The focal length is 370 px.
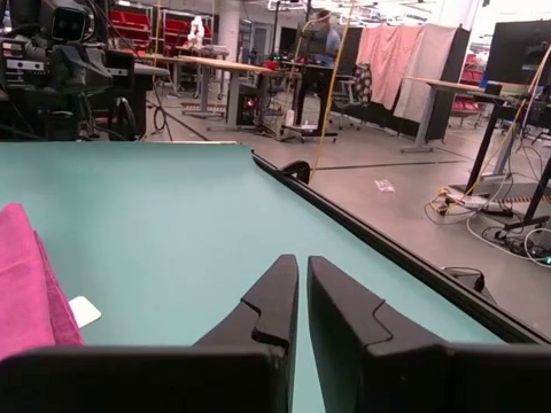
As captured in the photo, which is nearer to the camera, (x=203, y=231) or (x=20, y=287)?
(x=20, y=287)

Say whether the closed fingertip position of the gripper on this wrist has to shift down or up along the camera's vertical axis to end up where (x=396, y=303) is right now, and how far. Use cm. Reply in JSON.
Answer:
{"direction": "down", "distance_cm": 8.0}

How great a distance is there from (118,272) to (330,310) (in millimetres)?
352

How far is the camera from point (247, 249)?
1.490 ft

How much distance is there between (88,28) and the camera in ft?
1.70

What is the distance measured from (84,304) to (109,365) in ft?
1.12

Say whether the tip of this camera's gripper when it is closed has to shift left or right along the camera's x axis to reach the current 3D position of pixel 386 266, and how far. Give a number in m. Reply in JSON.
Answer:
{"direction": "right", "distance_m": 0.126}

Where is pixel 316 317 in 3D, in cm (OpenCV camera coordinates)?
(0.9, 2.6, 8.6)

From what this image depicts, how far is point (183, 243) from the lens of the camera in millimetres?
449

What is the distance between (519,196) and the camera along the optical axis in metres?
2.97

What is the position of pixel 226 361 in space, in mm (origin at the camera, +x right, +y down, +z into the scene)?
(-5, 15, 34)

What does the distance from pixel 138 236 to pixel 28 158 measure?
1.038ft

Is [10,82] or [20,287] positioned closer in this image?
[20,287]

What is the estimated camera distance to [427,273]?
432 mm

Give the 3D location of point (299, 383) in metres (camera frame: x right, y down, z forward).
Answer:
(0.017, 0.131, 0.273)

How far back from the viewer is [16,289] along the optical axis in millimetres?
293

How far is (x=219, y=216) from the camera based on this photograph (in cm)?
52.5

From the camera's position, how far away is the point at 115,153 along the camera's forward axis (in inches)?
27.22

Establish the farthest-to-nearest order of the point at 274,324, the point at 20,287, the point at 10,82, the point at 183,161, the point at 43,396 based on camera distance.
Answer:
the point at 183,161 > the point at 10,82 > the point at 20,287 > the point at 274,324 > the point at 43,396

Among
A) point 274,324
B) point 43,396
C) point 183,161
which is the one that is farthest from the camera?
point 183,161

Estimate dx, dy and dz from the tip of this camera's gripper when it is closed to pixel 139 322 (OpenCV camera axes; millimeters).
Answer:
(-125, 82, 206)

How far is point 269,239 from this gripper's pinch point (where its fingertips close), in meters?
0.38

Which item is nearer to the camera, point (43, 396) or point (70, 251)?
point (43, 396)

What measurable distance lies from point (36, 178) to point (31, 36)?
200 mm

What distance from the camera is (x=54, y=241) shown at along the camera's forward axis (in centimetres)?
41.0

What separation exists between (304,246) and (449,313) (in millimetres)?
182

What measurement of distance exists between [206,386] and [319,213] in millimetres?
551
